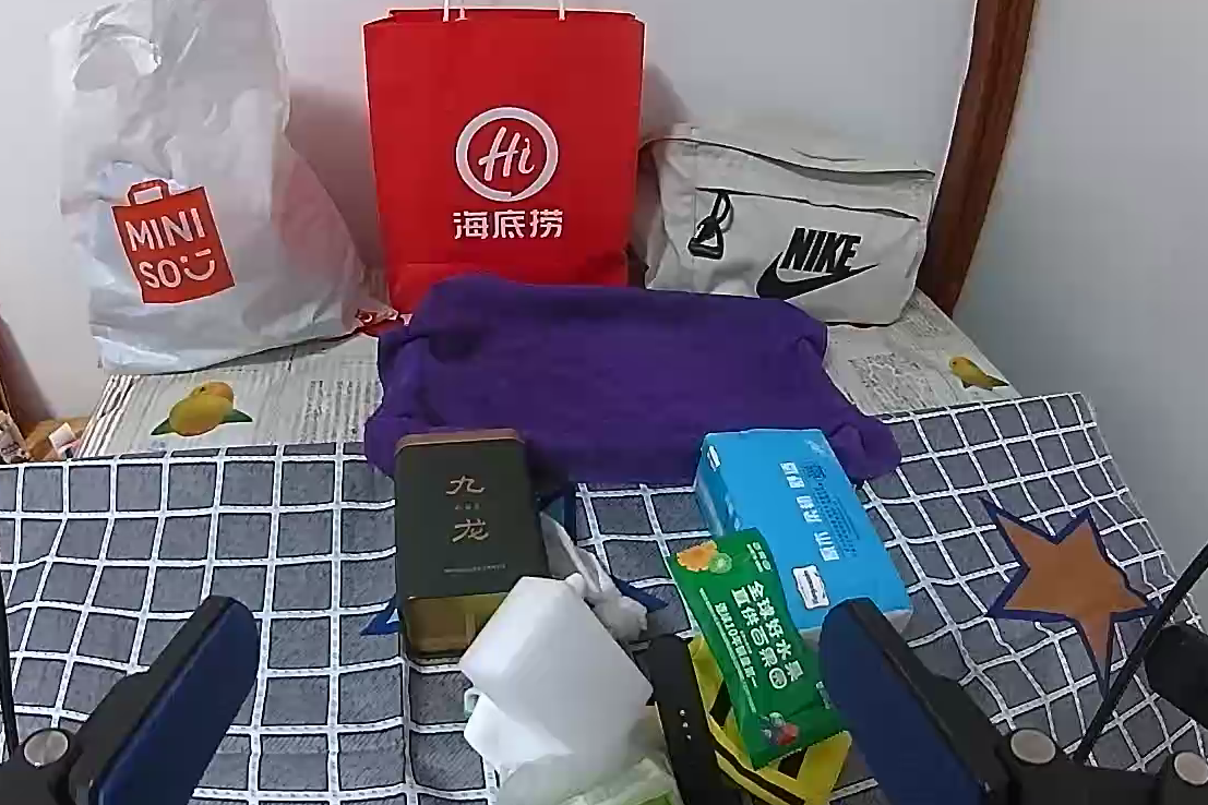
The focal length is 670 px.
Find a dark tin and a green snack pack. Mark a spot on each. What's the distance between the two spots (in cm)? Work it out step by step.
Dark tin: pixel (470, 539), depth ≈ 34.4 cm
Green snack pack: pixel (754, 659), depth ≈ 30.5 cm
Offset across the image ≈ 15.3 cm
Depth offset = 34.4 − 30.5 = 3.9 cm
Distance = √(offset across the image² + depth offset²) = √(15.3² + 3.9²) = 15.8 cm
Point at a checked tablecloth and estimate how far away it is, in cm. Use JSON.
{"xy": [225, 528], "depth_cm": 40.5}
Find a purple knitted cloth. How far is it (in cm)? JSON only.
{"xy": [618, 375], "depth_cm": 55.4}
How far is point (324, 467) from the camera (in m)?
0.443
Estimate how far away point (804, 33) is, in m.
0.627
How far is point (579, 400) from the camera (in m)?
0.526
